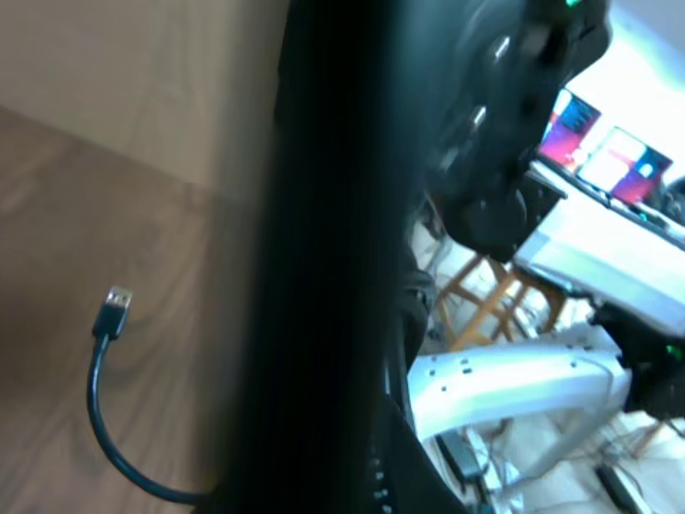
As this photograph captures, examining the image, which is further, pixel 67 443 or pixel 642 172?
pixel 642 172

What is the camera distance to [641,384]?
0.373 meters

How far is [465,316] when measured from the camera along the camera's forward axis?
97.21 inches

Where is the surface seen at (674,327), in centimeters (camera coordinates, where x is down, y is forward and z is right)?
(5.2, 34.4, 24.6)

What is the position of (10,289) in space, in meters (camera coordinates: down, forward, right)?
(0.035, 0.500, -0.365)

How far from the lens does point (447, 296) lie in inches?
96.41

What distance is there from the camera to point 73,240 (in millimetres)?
608

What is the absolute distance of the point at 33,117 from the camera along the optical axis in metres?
0.792

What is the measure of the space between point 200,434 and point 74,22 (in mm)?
672

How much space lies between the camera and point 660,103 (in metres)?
3.680

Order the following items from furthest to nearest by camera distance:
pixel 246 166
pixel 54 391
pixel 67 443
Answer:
pixel 246 166 → pixel 54 391 → pixel 67 443

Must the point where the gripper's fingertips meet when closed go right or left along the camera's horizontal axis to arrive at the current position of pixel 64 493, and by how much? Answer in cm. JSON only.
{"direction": "left", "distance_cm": 22.6}

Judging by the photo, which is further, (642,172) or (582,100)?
(642,172)

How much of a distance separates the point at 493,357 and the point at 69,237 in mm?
547

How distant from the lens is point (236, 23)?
0.754 metres

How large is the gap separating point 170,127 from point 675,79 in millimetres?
4171

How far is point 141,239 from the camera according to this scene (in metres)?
0.681

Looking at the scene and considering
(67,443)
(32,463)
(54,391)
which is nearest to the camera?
(32,463)

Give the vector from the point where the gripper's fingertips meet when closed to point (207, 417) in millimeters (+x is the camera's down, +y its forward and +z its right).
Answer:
(140, 403, -144)

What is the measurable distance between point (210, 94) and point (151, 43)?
0.119 m

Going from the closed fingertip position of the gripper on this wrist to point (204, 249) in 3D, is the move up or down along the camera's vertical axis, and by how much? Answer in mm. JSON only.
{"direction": "up", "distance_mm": 46}

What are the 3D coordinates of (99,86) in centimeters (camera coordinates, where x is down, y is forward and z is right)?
(-29.1, 77.8, -41.5)

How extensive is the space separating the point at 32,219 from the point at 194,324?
25.8cm

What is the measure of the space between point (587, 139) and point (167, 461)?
3009 mm

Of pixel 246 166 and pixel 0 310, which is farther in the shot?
pixel 246 166

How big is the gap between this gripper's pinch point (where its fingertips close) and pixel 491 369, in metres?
0.336

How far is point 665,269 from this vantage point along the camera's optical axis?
0.325 metres
